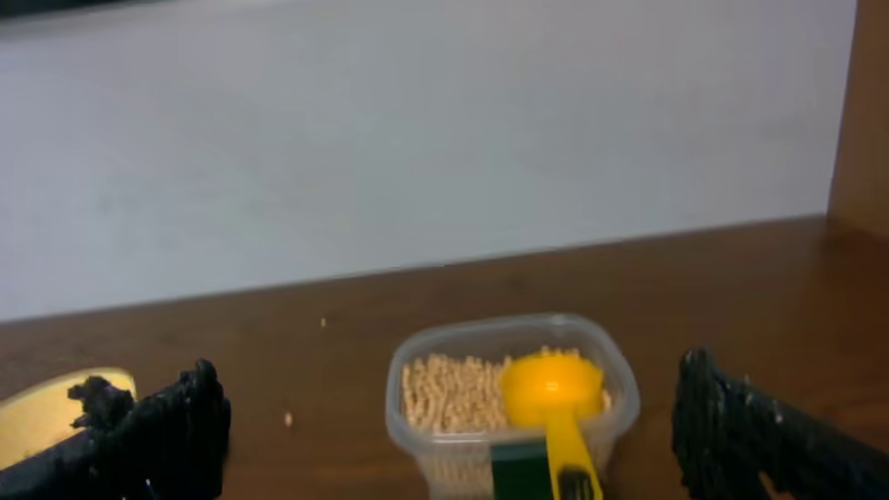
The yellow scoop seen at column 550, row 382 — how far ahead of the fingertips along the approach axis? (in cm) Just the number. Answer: 17.0
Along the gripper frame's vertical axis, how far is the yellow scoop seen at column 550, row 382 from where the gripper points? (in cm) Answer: down: 14.1
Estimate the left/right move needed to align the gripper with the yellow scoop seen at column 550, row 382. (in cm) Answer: right: 7.5
